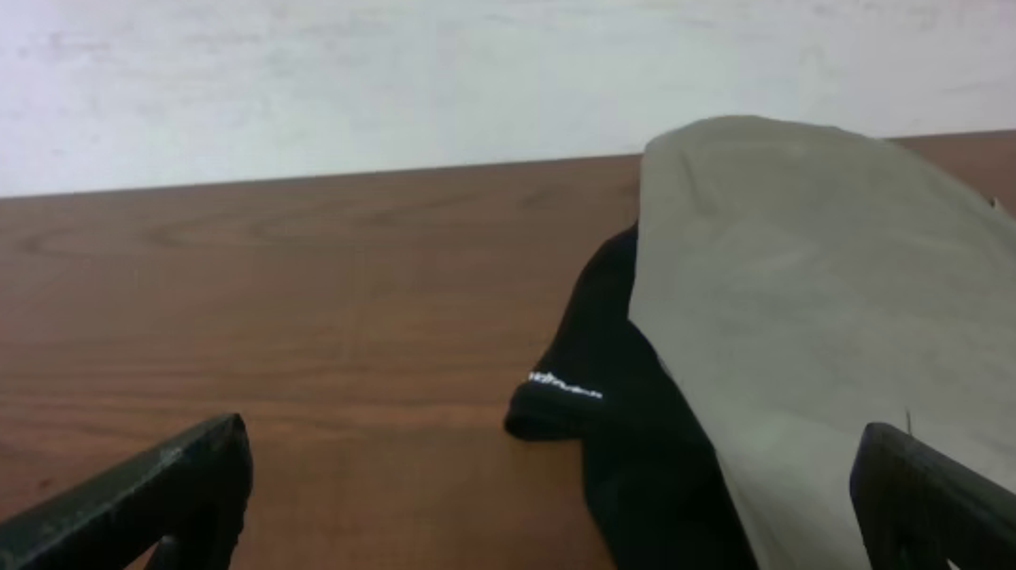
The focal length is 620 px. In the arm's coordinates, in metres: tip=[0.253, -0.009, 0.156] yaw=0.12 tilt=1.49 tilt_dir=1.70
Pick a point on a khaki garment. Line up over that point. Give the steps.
Khaki garment: at (852, 301)
Spot straight below the gripper: below the picture
Gap right in the picture: about 0.142 m
Gap up in the picture: about 0.194 m
Picture right, in the arm's axes = (cos(yaw), sin(yaw)) = (cos(0.12), sin(0.12)) = (0.993, 0.120)
Picture up, in the arm's axes = (-sin(yaw), cos(yaw)) = (-0.120, 0.993)
Move = gap right * picture right + gap up * picture up = 0.142 * (0.993, 0.120) + 0.194 * (-0.120, 0.993) = (0.118, 0.210) m
Goal = tip + move = (0.253, -0.009) + (0.118, 0.210) = (0.371, 0.201) m
Distance to move = sqrt(0.118^2 + 0.210^2) = 0.241 m
Lined up already (within 0.02 m)? 0.241 >= 0.02, so no
